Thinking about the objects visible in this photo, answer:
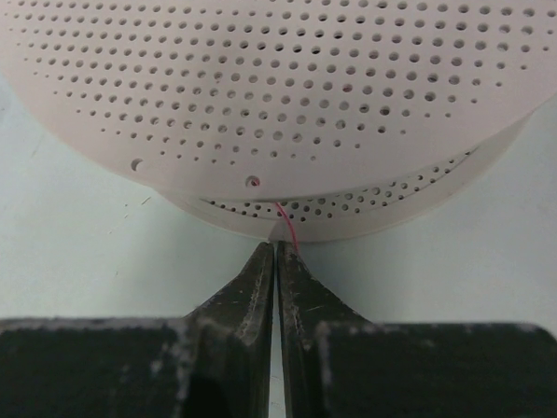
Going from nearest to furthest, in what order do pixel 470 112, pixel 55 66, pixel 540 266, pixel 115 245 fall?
1. pixel 470 112
2. pixel 55 66
3. pixel 540 266
4. pixel 115 245

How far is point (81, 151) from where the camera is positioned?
101 millimetres

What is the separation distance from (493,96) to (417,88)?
1.6 cm

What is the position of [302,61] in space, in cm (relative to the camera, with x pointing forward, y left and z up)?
(9.6, -0.6, 3.6)

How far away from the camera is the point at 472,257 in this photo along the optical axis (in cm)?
14.1

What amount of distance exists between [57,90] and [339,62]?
7.6 centimetres

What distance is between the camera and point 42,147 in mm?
186

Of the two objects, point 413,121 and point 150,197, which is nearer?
point 413,121

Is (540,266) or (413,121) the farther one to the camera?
(540,266)

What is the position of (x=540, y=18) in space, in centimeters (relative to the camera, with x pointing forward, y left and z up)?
(8.8, -5.8, 4.2)

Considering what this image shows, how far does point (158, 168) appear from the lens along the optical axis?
0.096 m

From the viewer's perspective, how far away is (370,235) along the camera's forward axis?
14.9 centimetres

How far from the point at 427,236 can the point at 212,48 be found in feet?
0.319

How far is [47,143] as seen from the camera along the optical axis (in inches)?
7.32

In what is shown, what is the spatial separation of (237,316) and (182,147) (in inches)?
1.67

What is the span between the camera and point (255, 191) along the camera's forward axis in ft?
0.296

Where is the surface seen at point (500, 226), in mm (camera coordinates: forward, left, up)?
(141, -78, -6)

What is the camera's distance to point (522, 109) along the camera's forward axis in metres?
0.083

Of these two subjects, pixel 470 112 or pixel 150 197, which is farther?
pixel 150 197

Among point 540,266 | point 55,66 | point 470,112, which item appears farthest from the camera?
point 540,266

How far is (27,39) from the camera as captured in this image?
11.5 centimetres

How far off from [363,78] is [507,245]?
88mm

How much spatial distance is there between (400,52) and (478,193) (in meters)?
0.076
